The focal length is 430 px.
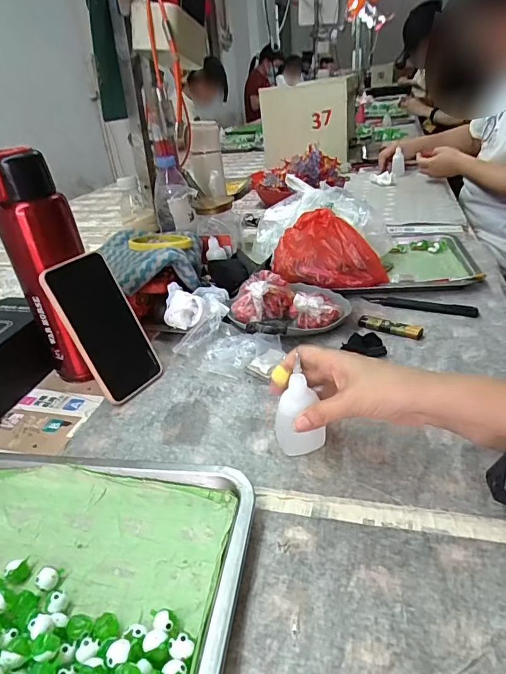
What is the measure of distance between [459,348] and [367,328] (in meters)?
0.111

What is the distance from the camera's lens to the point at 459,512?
0.327m

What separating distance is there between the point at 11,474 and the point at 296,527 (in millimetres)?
268

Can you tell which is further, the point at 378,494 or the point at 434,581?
the point at 378,494

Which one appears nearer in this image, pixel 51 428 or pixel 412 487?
pixel 412 487

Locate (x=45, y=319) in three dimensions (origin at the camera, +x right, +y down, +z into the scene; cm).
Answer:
(-23.5, -2.0, 48.8)

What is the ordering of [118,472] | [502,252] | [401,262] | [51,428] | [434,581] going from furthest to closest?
[502,252] → [401,262] → [51,428] → [118,472] → [434,581]

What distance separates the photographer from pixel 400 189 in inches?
44.61

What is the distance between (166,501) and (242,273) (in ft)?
1.255

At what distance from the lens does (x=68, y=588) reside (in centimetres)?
31.0

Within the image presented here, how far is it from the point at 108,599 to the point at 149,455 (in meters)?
0.133

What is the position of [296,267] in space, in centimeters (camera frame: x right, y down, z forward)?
(6.2, -10.1, 62.4)

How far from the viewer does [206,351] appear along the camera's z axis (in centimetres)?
55.0

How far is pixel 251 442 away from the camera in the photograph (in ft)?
1.360

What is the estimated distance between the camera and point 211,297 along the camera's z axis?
58.9cm

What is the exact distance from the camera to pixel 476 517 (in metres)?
0.322

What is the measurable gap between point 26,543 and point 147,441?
0.130 metres

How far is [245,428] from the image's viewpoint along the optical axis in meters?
0.432

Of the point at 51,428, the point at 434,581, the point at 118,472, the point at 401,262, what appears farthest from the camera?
the point at 401,262

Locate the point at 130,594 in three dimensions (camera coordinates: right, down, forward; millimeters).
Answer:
(-85, 180, 301)

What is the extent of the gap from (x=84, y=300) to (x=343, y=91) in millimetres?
1198

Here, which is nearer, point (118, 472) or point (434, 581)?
point (434, 581)

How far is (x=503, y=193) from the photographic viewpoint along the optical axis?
104.7cm
